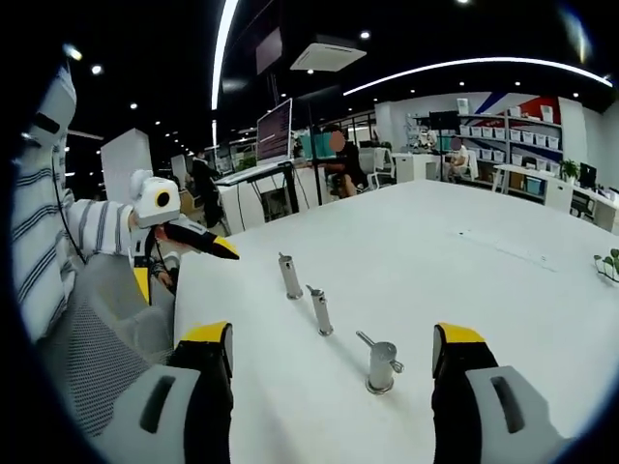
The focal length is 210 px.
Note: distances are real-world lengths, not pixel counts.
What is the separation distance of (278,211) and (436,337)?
258.2 centimetres

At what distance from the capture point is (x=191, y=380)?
0.226ft

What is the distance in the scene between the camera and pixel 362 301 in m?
0.272

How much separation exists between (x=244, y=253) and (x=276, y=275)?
0.148 metres

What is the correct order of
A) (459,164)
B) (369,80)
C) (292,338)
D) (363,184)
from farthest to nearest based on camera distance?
(369,80) > (459,164) > (363,184) > (292,338)

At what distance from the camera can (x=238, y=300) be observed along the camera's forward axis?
0.305 meters

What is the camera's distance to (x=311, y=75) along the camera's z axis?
3.474m

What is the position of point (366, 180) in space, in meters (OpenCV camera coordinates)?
(0.515, -0.669, 2.333)

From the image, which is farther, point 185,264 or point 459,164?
point 459,164

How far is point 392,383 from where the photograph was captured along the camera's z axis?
0.150 m

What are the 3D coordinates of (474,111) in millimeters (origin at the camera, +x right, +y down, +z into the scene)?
(3830, -3160, 3359)

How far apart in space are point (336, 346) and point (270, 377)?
0.268ft

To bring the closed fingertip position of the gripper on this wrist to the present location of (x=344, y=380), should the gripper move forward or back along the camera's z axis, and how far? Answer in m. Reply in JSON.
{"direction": "forward", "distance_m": 0.040}

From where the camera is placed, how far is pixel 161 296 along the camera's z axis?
292 mm

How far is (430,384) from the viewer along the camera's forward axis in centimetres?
13.8

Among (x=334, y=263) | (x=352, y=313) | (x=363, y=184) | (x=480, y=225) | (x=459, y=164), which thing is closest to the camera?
(x=352, y=313)

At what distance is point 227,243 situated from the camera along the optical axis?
294 millimetres

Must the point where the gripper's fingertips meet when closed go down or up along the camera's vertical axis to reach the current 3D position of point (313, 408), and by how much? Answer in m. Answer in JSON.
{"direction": "down", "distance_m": 0.096}

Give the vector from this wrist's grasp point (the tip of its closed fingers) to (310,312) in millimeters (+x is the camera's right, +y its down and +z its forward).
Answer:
(-20, 42, 140)

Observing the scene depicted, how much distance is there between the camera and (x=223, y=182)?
633mm

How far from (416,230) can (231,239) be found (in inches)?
19.82

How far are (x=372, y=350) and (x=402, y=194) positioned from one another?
73.8 cm

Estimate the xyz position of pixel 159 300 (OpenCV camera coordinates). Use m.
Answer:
(-0.307, 0.119, 0.280)

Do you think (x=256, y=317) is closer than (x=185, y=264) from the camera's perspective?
Yes

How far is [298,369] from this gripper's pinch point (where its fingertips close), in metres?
0.102

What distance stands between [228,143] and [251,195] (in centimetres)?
370.1
